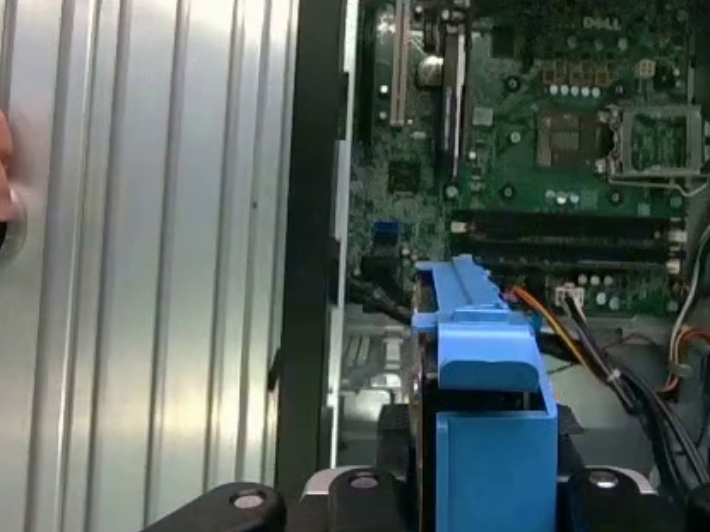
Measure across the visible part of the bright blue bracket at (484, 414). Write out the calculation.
Physical size ~ 2.1 cm
Edges: (437, 419), (555, 407)
Size in pixels = sqrt((555 - 437)**2 + (419 - 407)**2) = 119 px
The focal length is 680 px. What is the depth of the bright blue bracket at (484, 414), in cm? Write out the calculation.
Distance = focal length * physical size / size in pixels = 680 * 2.1 / 119 = 12.0 cm
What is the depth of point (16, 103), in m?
0.471
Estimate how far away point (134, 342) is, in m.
0.468
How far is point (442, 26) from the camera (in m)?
0.463
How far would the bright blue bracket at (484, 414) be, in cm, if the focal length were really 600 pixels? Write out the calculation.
Distance = focal length * physical size / size in pixels = 600 * 2.1 / 119 = 10.6 cm
